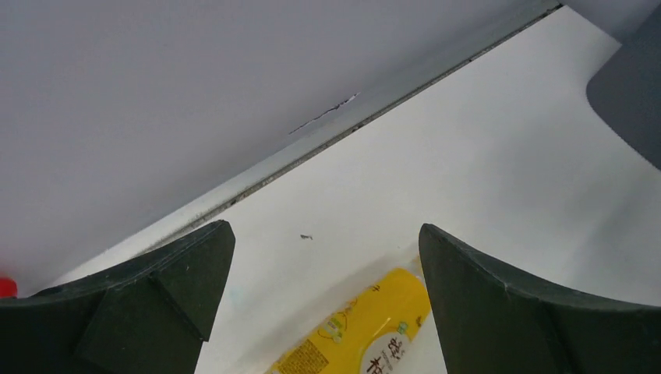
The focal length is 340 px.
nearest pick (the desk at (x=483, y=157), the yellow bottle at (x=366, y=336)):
the yellow bottle
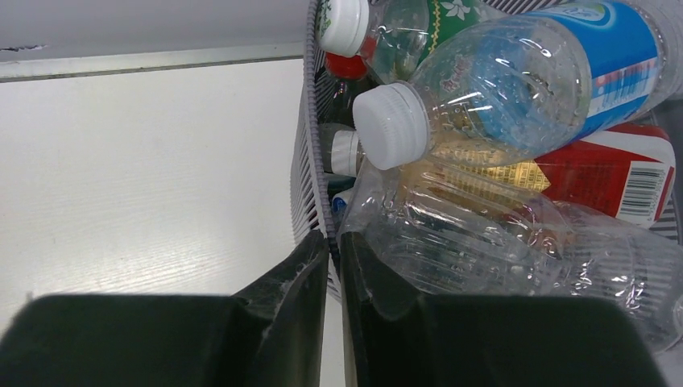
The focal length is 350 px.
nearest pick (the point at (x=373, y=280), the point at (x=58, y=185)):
the point at (x=373, y=280)
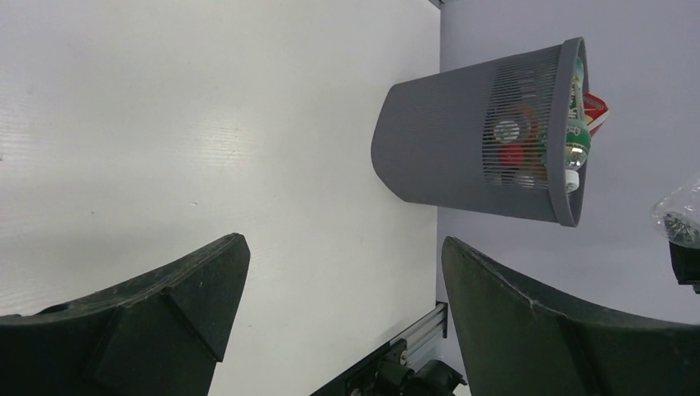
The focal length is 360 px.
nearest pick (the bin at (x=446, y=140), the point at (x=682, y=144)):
the bin at (x=446, y=140)
